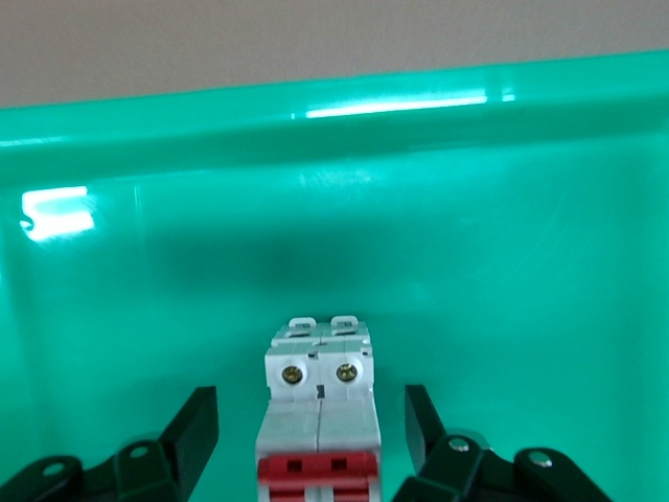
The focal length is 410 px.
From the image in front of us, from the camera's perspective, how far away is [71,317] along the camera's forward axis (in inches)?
6.85

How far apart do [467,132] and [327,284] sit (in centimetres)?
8.2

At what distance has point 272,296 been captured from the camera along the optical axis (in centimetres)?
17.2

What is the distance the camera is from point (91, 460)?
182 mm

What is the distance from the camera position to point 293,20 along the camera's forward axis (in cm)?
15.8

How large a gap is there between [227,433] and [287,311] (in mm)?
63

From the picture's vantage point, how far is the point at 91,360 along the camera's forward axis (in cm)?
17.6

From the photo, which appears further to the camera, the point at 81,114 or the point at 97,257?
the point at 97,257

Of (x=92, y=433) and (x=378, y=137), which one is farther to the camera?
(x=92, y=433)

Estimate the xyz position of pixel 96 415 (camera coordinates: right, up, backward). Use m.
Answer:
(-0.108, -0.073, -0.179)

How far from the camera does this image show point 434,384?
0.176m

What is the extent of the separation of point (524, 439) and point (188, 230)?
6.81 inches

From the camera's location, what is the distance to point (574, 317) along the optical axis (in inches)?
6.75

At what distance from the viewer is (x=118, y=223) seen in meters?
0.169

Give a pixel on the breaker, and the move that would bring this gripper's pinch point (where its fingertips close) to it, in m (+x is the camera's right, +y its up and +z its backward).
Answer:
(317,417), offset (0.005, 0.008, 0.036)

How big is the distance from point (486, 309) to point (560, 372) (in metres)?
0.044

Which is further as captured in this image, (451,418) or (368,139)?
(451,418)

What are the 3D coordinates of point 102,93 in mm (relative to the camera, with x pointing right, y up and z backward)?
(-95, 64, -162)
